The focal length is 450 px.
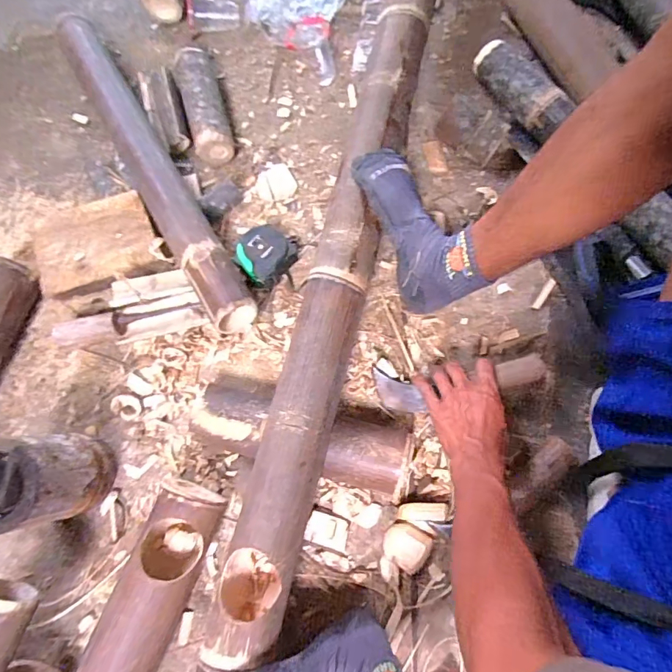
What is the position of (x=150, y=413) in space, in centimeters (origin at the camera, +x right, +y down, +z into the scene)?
(-25.2, 10.6, 62.3)

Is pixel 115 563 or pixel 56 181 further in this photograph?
pixel 56 181

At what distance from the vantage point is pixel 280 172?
0.729 meters

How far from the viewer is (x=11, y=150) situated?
753 mm

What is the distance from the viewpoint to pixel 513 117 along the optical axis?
694mm

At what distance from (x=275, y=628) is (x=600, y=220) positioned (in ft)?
1.688

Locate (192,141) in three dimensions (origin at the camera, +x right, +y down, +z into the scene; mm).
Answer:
(-225, -306, 725)

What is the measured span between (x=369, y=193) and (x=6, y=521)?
20.87 inches

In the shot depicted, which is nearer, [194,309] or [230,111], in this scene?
[194,309]

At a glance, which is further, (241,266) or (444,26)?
(444,26)

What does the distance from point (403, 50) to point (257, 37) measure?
31.7 cm

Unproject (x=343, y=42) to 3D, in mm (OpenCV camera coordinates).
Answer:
(14, -528, 821)

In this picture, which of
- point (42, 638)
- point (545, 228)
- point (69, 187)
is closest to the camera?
point (545, 228)

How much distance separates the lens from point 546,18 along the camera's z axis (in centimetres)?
73.9

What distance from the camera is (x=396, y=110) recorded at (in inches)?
24.00

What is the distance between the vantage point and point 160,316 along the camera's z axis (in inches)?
25.64

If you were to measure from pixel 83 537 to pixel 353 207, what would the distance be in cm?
54.7

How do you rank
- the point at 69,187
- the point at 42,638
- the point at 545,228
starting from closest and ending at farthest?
the point at 545,228 → the point at 42,638 → the point at 69,187

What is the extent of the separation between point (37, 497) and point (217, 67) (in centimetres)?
71.2

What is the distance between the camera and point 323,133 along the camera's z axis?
2.452ft

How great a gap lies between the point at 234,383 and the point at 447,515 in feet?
1.102

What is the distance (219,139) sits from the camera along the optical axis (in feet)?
2.275

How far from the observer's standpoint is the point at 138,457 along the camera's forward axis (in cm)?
60.9
